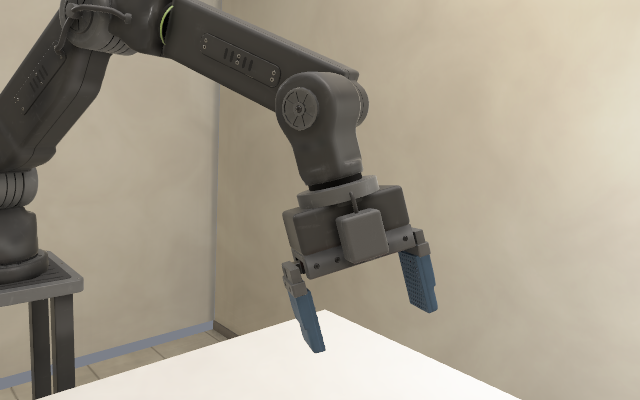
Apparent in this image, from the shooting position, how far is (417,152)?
63.52 inches

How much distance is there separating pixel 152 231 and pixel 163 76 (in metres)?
0.764

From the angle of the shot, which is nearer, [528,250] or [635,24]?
[635,24]

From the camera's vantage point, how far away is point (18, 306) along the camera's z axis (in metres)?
2.072

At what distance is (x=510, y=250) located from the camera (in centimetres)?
140.4

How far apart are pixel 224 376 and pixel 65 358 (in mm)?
259

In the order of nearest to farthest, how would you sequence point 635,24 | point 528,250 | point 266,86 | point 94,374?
point 266,86 → point 635,24 → point 528,250 → point 94,374

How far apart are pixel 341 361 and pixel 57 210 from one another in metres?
1.819

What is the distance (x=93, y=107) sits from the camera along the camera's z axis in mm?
2152

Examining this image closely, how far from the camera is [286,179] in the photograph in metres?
2.121

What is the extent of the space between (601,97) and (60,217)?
6.834 ft

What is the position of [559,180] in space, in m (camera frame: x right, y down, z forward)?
(0.637, -0.052, 1.291)

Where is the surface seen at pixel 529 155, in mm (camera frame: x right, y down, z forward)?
(580, -123, 1344)

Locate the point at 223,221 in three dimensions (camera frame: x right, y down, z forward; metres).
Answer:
(-0.501, 0.112, 2.519)

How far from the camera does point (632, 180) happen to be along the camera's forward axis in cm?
116.9

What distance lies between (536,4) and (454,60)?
270 mm

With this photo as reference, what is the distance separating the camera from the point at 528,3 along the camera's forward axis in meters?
1.317

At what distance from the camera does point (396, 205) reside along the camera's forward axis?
0.400 metres

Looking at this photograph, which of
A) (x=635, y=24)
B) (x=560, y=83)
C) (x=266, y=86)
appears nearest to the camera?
(x=266, y=86)

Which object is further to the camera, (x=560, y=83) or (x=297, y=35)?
(x=297, y=35)

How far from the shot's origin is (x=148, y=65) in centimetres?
228.9

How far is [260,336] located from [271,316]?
4.914 ft

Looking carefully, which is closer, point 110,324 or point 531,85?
point 531,85
